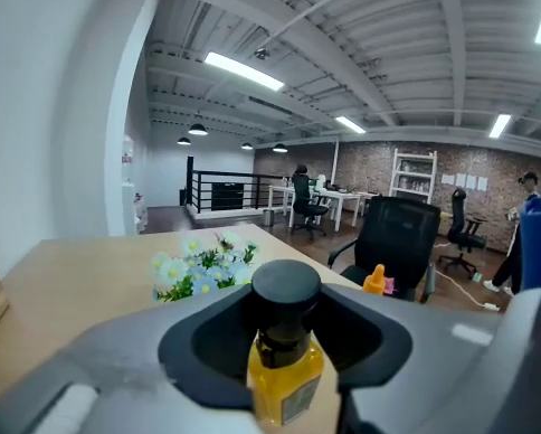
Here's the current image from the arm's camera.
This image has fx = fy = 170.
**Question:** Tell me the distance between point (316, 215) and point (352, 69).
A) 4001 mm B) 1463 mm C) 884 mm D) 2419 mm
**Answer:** D)

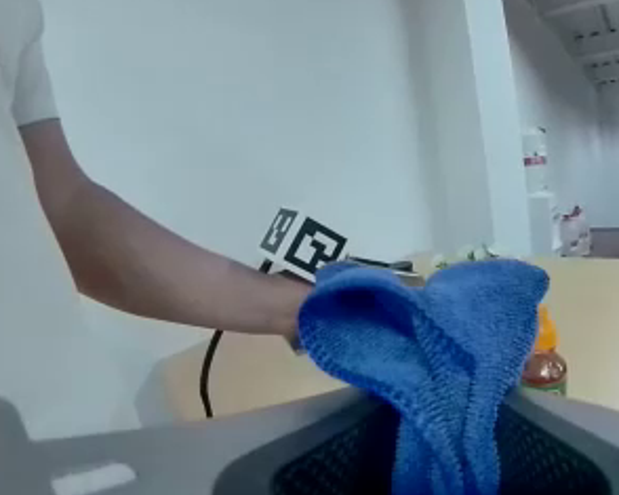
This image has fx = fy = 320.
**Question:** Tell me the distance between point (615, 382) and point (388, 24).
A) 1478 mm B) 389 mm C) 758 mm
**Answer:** A)

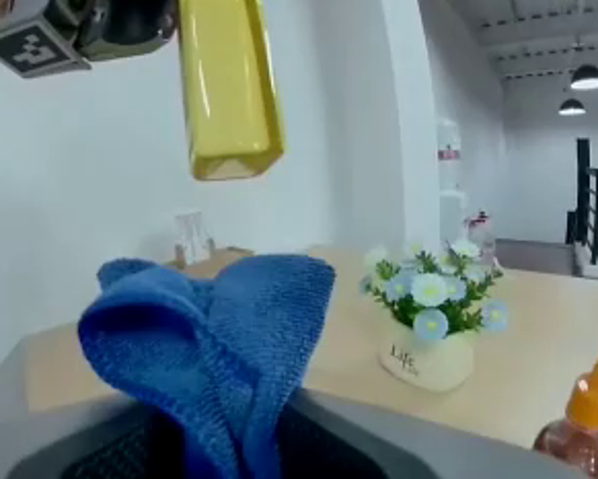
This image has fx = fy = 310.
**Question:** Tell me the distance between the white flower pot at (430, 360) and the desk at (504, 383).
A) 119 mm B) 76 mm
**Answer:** A)

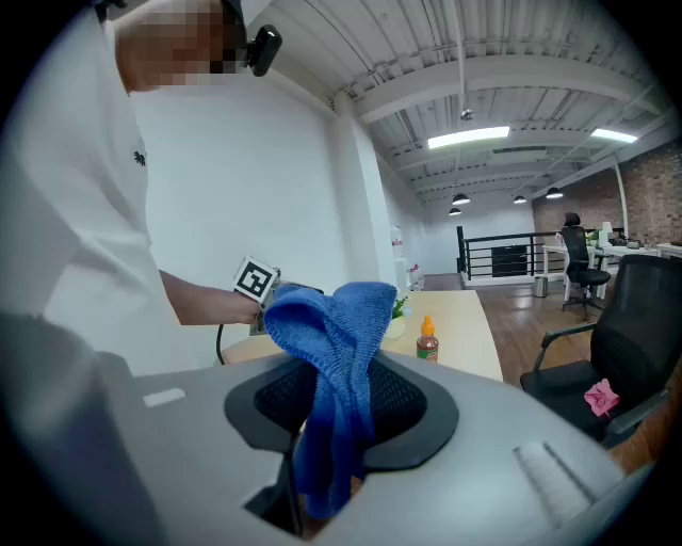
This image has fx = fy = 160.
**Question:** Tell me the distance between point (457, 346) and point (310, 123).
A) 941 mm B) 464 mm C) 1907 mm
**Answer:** C)

